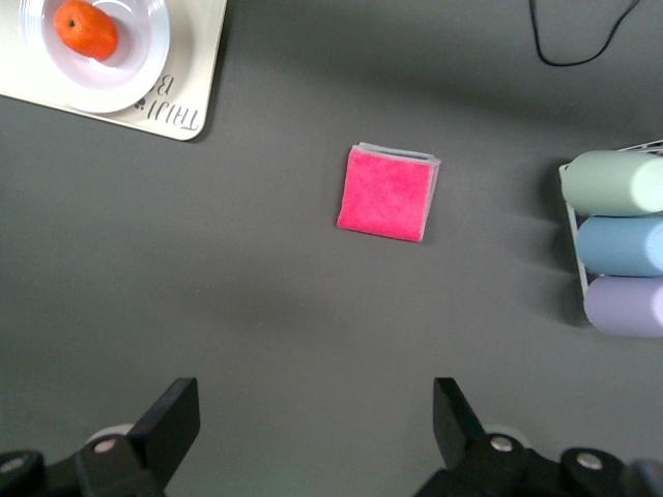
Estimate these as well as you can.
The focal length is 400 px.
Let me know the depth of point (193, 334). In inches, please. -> 25.3 inches
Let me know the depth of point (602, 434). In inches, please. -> 23.1 inches
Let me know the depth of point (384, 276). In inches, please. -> 23.2 inches
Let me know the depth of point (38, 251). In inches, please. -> 25.6 inches
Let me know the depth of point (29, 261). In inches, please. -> 25.8 inches
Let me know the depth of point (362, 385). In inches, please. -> 24.4 inches
